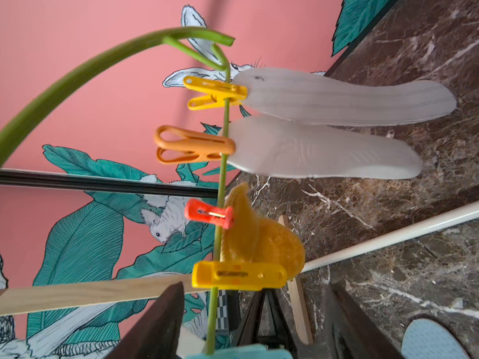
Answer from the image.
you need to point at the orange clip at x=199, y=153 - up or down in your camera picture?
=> up
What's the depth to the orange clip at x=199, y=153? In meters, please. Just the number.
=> 0.148
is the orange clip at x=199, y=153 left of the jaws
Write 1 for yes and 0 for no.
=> 1
